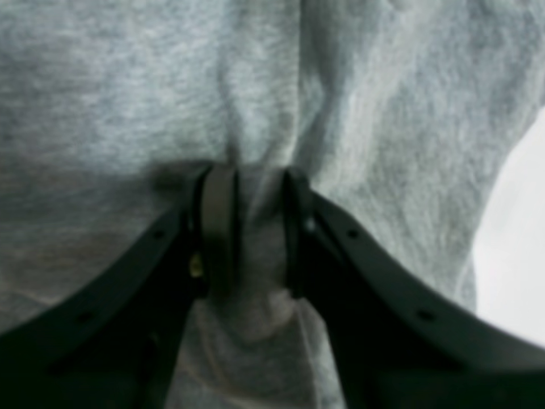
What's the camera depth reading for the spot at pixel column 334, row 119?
0.099 m
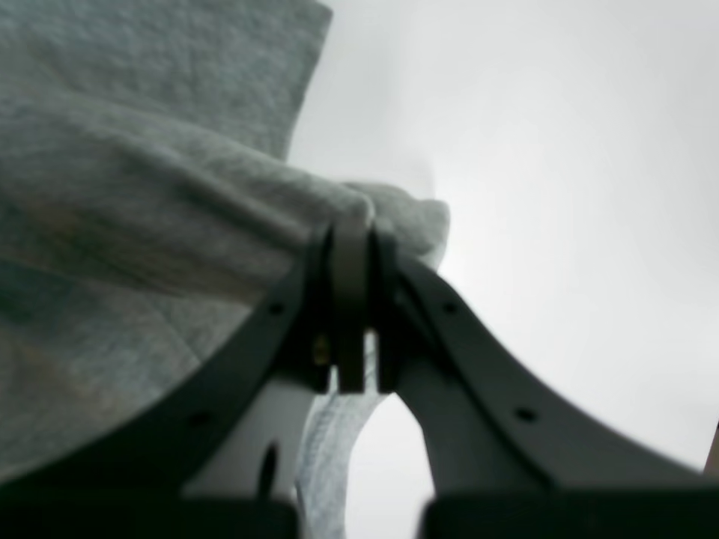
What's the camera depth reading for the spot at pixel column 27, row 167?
0.121 m
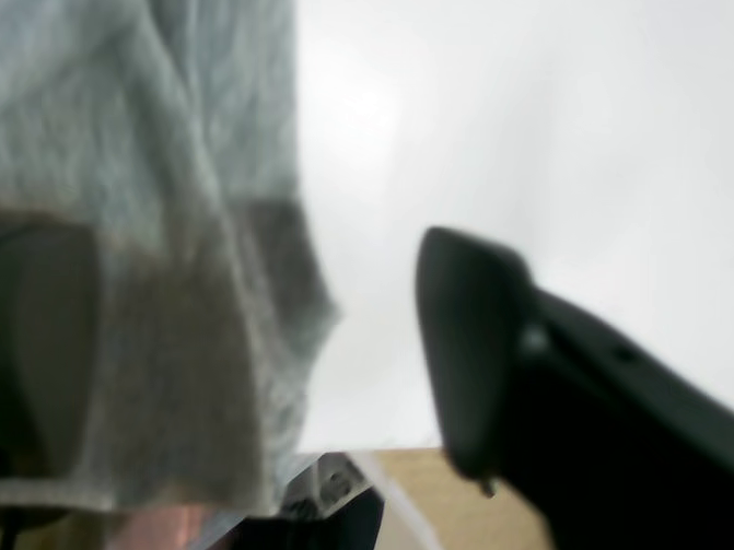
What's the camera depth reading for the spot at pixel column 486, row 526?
1.037 m
